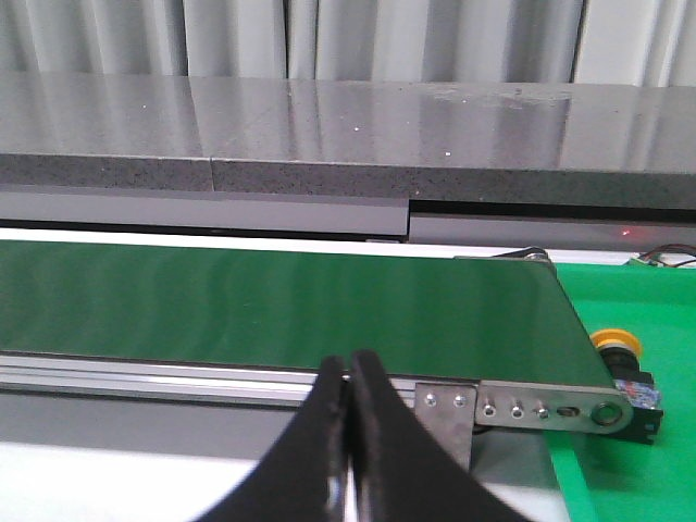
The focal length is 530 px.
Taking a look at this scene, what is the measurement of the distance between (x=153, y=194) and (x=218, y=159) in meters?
0.099

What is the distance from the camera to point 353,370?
106mm

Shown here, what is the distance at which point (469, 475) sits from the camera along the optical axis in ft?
0.233

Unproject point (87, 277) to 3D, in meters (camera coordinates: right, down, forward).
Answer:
(-0.196, 0.021, 0.397)

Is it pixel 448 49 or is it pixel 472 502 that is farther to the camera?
pixel 448 49

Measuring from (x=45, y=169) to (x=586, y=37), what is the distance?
93.6 cm

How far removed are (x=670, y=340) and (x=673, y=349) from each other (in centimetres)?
1.2

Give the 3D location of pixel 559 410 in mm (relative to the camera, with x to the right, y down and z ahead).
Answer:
(111, 86, 287)

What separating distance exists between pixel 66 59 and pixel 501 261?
1059mm

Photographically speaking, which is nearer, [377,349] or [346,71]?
[377,349]

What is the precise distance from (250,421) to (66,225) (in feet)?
1.387

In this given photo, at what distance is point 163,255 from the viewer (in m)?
0.431

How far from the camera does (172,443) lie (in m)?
0.343

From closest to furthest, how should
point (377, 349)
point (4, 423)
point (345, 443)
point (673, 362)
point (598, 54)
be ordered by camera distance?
point (345, 443), point (377, 349), point (4, 423), point (673, 362), point (598, 54)

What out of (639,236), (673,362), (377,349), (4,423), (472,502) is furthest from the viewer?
(639,236)

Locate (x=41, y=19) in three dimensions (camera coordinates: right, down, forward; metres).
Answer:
(-0.612, -0.454, 1.057)

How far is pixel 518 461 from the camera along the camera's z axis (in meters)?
0.329

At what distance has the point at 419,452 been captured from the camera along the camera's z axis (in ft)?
0.249

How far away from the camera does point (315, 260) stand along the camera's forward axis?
0.422 metres

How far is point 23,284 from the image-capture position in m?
0.388

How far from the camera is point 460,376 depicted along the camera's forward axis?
293mm

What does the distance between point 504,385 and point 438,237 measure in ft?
1.096

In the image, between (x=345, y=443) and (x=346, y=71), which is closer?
(x=345, y=443)
